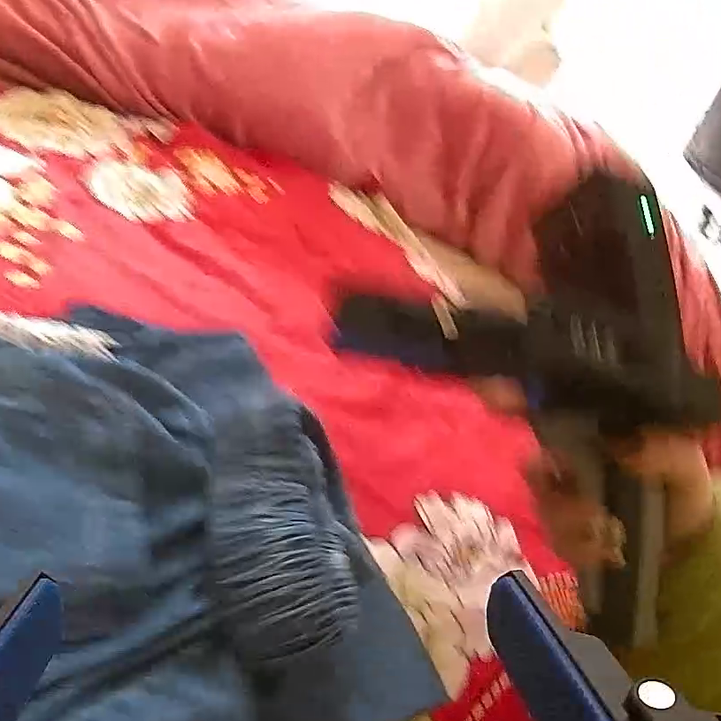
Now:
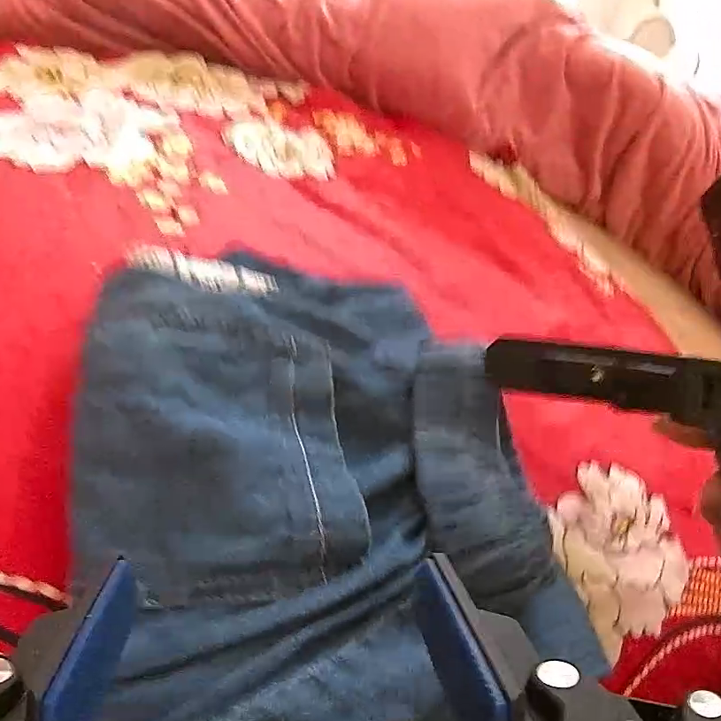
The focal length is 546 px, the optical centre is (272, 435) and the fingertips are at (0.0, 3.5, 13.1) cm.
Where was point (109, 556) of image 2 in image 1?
out of view
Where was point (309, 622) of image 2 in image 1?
[101, 667]
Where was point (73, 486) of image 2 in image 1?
out of view
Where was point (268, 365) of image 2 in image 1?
[85, 425]
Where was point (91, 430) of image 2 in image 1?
out of view
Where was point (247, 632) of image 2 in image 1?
[60, 673]
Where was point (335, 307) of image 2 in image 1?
[170, 359]
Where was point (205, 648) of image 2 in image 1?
[41, 685]
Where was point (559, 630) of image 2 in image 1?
[389, 657]
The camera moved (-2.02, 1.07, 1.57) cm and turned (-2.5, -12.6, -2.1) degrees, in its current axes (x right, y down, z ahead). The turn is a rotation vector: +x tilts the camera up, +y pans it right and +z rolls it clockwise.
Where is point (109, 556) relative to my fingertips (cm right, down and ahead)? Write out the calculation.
Same point in image 1: out of view, so can't triangulate
Depth by eye ≈ 14.2 cm
Right of the camera ≈ -4.5 cm
Down from the camera ≈ 3.3 cm
From the fingertips = (right, down, depth) - fingertips = (-4.5, 3.3, 14.2) - (0.0, 3.5, 13.1) = (-4.5, -0.2, 1.1) cm
If I closed now, would that point be between the fingertips? maybe
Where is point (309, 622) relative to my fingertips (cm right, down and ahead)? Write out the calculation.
Same point in image 1: (101, 667)
Lens distortion: too large to triangulate
Depth by eye ≈ 13.7 cm
Right of the camera ≈ 1.0 cm
Down from the camera ≈ 4.9 cm
From the fingertips = (right, down, depth) - fingertips = (1.0, 4.9, 13.7) - (0.0, 3.5, 13.1) = (1.0, 1.4, 0.6) cm
If I closed now, would that point be between the fingertips? maybe
